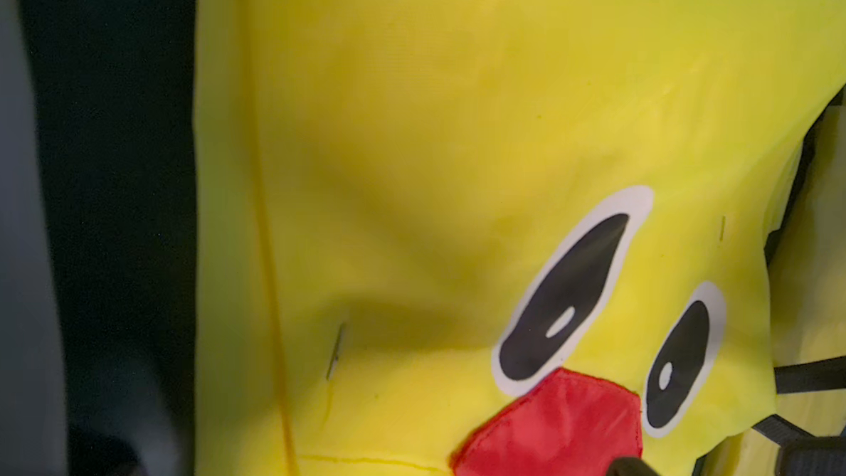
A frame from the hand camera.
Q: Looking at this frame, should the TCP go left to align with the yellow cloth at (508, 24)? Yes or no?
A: No
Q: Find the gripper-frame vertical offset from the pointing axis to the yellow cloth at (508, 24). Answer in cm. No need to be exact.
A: 7 up
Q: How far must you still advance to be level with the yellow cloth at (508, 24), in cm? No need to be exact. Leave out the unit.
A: 3
